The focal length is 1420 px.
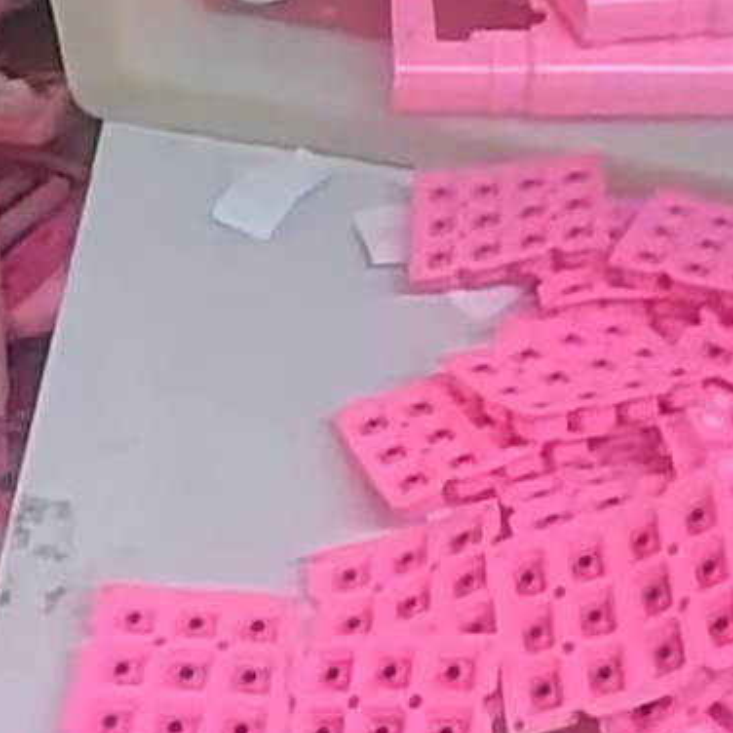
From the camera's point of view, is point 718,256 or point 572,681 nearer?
point 572,681

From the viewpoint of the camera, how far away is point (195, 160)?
18.76 inches

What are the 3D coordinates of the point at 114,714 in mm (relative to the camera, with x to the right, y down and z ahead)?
(-58, 80, 329)

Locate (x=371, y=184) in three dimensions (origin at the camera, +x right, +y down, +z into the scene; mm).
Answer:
(2, -59, 464)

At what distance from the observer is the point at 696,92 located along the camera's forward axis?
44.9 centimetres

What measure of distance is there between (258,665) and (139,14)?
9.15 inches

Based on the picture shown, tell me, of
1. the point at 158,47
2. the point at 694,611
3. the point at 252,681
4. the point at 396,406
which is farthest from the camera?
the point at 158,47

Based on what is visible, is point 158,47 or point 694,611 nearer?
point 694,611

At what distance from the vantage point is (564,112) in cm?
45.1

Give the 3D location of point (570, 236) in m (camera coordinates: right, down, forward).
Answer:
(0.060, -0.038, 0.417)

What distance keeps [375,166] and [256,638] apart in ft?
0.600

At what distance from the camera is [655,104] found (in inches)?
17.72

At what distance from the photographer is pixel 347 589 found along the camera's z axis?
353 mm

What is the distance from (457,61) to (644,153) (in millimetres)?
66

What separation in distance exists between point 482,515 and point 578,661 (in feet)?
0.174

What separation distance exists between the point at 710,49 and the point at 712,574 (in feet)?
0.678

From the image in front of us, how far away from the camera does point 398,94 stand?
454mm

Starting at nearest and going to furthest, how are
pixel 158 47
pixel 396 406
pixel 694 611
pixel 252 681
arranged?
1. pixel 694 611
2. pixel 252 681
3. pixel 396 406
4. pixel 158 47

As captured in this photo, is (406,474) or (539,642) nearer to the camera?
(539,642)

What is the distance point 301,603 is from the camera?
13.79 inches

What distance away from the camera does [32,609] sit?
1.176 feet

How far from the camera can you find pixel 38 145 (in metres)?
0.876
